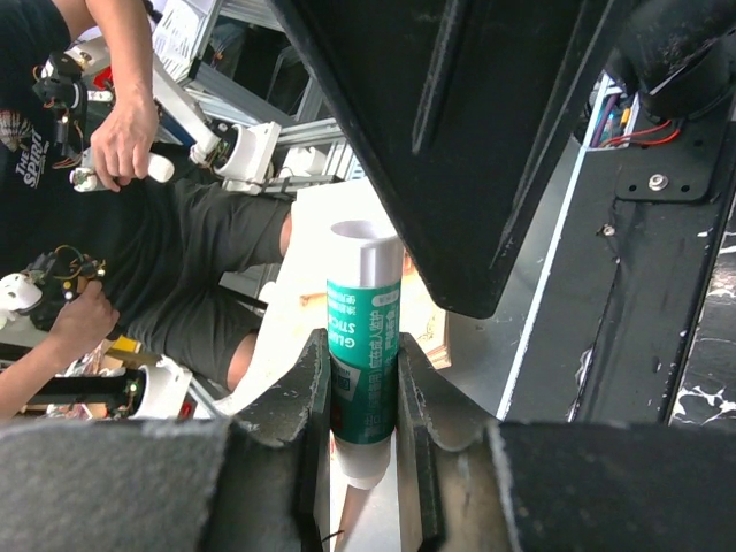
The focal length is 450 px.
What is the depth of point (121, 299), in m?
0.937
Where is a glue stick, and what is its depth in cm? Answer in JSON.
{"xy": [366, 250], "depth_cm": 10.2}
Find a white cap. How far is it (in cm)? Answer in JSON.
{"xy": [363, 462], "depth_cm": 12.5}
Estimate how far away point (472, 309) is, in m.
0.093
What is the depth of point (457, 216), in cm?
8.5
